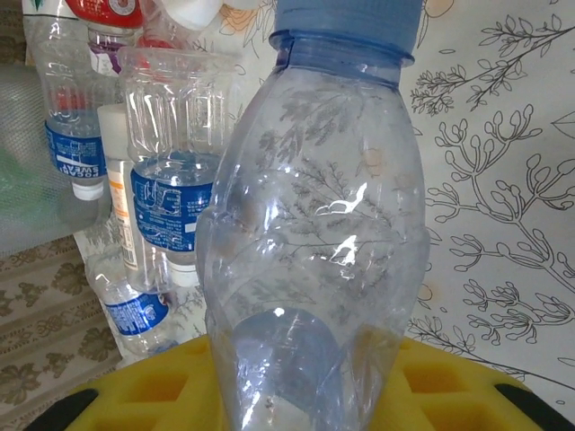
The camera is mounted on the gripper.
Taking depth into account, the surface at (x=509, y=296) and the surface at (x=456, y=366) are 3.6 inches apart.
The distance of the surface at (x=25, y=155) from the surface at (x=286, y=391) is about 16.1 inches.
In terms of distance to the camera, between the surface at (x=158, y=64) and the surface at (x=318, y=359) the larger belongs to the surface at (x=158, y=64).
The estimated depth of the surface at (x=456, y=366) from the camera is 2.7 inches.
